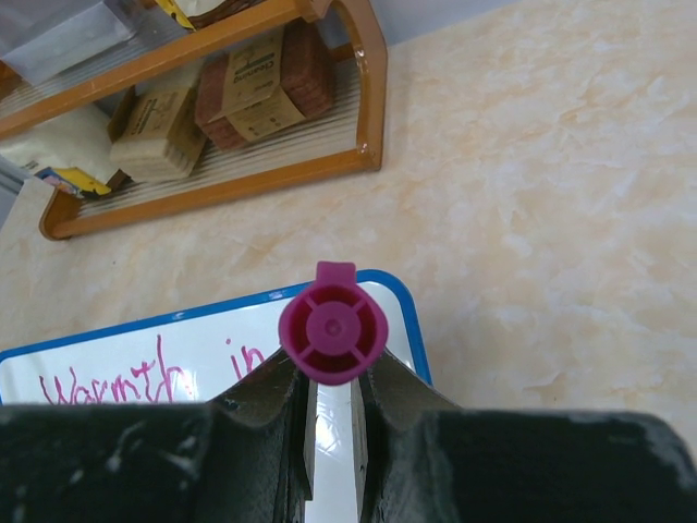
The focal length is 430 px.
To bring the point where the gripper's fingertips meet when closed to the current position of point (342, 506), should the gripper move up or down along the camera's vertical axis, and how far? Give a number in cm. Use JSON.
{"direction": "down", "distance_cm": 10.2}

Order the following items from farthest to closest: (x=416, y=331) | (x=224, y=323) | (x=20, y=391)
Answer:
(x=20, y=391), (x=224, y=323), (x=416, y=331)

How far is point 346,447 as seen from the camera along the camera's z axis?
0.213 meters

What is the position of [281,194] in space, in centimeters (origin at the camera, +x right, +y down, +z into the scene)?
(-7.2, -7.7, 46.3)

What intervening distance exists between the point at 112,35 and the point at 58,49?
0.243 feet

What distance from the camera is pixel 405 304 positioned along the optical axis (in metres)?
0.200

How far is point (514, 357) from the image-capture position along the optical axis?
290mm

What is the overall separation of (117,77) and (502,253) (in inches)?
14.74

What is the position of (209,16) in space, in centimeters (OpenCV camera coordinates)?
(-11.2, -20.1, 34.2)

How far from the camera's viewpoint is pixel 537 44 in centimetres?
40.8

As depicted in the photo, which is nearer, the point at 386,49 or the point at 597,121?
the point at 597,121

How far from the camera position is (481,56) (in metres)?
0.431

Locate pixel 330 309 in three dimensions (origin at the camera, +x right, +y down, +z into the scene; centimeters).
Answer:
(-0.3, 0.8, 7.2)

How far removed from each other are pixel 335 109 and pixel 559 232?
0.273 metres

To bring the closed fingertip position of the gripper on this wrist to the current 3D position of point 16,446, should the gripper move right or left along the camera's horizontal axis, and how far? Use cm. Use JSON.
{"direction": "left", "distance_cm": 2.2}

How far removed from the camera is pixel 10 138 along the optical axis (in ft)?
1.598

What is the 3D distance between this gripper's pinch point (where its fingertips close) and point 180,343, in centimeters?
13.3

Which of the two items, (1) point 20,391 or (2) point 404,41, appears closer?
(1) point 20,391

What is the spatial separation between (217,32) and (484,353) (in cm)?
32.5

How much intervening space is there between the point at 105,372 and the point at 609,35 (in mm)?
485

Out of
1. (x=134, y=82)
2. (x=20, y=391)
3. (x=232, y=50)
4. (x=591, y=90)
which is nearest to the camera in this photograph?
(x=20, y=391)

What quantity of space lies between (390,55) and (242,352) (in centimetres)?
40.7

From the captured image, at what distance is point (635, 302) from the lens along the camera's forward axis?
275 mm

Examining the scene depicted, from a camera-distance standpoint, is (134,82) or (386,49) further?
(386,49)

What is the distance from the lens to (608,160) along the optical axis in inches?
12.82

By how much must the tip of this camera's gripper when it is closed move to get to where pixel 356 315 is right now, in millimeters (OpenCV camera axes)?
(5, -12, -77)

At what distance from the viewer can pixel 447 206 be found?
36.8cm
